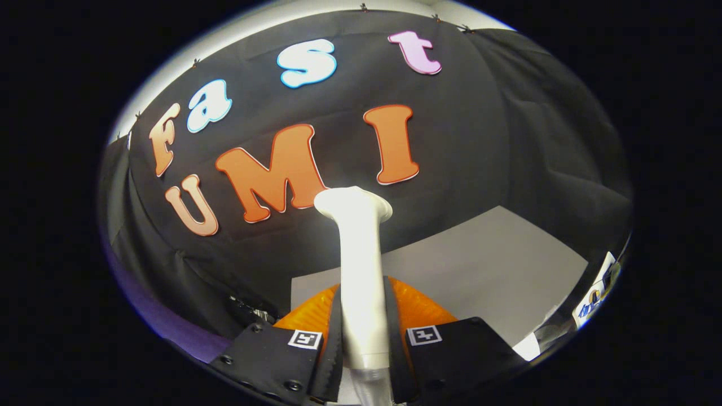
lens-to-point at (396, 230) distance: 787mm
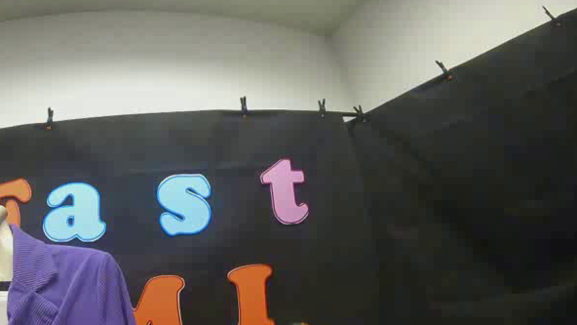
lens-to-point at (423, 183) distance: 1331mm
